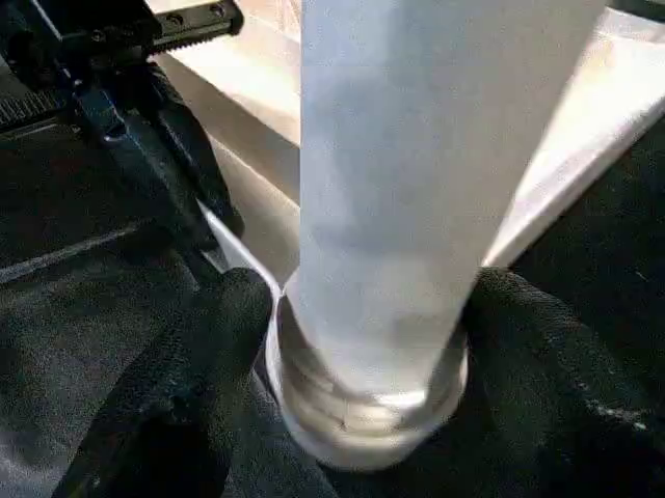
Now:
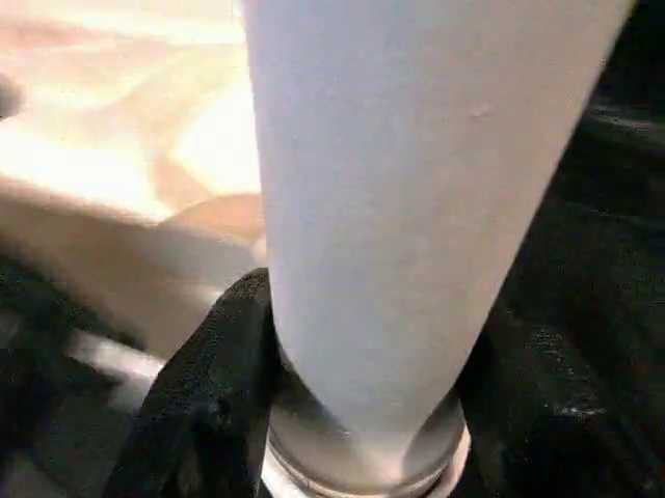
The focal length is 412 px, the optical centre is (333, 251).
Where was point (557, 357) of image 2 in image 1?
on the gripper
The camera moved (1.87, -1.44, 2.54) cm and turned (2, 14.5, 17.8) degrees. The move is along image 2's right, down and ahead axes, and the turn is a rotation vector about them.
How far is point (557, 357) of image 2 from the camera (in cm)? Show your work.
Match in image 1: it moves with the camera, so can't triangulate
Depth ≈ 6.8 cm
